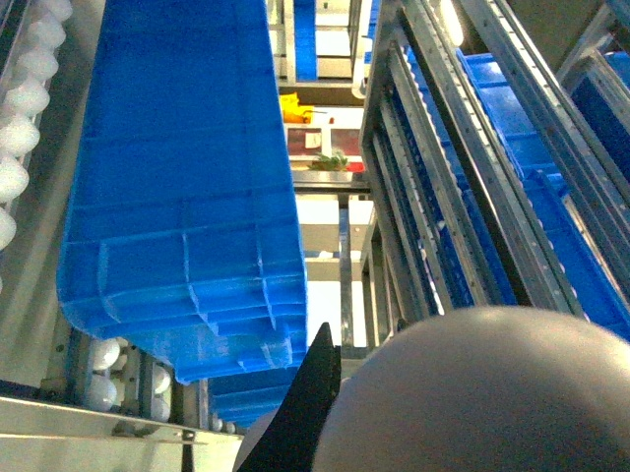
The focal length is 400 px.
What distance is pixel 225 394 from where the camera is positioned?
2.090 ft

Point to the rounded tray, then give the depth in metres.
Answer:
(482, 393), 0.061 metres

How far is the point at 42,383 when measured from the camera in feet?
0.965

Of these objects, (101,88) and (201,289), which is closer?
(201,289)

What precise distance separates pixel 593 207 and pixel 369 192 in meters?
0.812

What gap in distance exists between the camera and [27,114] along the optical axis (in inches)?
9.96

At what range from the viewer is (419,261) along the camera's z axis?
40.97 inches

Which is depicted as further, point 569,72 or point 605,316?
point 569,72

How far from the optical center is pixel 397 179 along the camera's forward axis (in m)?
1.118

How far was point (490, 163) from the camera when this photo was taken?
622 mm

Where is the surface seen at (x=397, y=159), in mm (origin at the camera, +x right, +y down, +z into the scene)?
(195, -223, 1028)

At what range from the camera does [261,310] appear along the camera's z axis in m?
0.298

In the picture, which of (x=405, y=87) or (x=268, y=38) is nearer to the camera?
(x=268, y=38)

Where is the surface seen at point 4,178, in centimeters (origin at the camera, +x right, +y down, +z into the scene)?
(-17.8, -3.7, 22.0)

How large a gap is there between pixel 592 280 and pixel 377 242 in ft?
2.632

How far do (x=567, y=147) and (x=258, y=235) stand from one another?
0.408 meters

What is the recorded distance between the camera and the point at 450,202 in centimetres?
80.0

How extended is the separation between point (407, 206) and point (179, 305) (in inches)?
34.80
